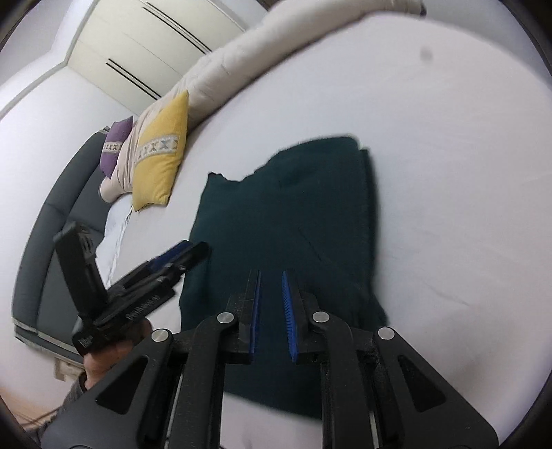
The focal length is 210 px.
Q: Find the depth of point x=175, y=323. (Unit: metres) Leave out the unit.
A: 0.272
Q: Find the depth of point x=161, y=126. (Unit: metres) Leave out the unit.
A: 0.560
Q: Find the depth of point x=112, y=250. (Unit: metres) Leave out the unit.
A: 0.935
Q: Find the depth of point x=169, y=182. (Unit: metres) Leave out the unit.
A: 0.589
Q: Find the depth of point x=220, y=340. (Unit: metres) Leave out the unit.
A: 0.065
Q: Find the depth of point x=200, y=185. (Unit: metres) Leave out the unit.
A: 0.436
